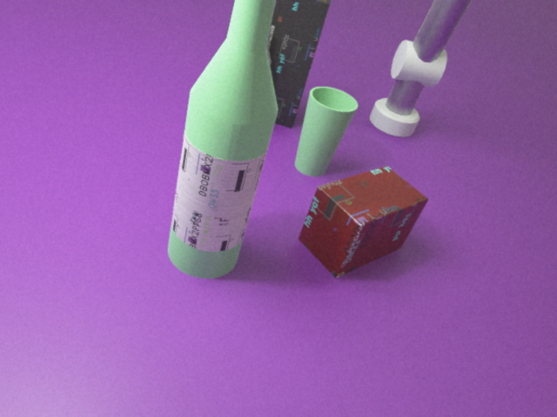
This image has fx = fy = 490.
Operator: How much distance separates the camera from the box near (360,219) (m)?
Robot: Roughly 0.508 m
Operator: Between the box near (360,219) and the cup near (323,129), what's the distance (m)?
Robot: Roughly 0.178 m
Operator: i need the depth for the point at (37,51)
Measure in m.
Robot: Roughly 0.782 m
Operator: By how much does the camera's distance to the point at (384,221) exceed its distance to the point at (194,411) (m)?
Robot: Roughly 0.138 m
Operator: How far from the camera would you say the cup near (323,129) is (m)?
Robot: Roughly 0.641 m
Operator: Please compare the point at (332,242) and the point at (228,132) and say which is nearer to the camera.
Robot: The point at (228,132)
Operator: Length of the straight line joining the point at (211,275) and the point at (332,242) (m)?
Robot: Roughly 0.136 m
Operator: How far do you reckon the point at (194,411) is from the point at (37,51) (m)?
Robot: Roughly 0.655 m
